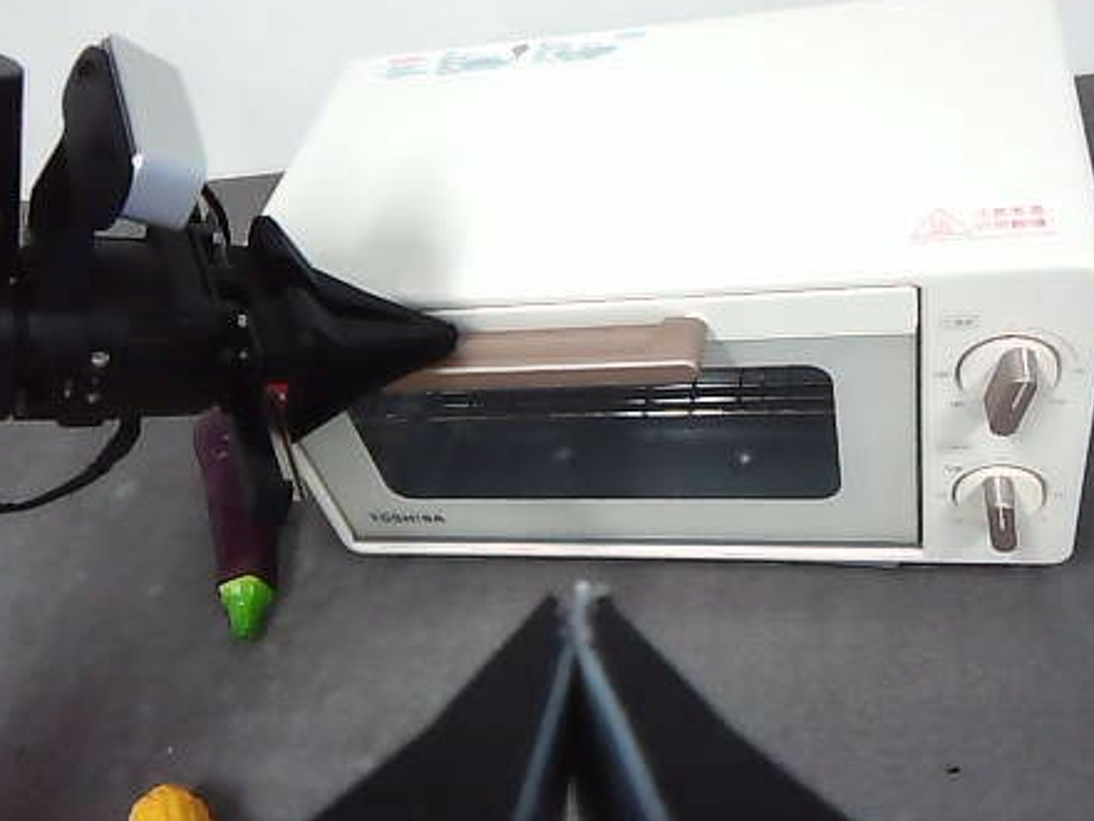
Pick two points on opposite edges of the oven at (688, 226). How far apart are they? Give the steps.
Physical size ≈ 26.5 cm
Opposite edges: (666, 25), (724, 555)
Size in the image = sqrt((724 - 666)^2 + (555 - 25)^2) = 533 px
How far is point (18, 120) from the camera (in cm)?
33.8
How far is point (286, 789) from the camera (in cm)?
53.7
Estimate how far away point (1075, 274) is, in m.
0.390
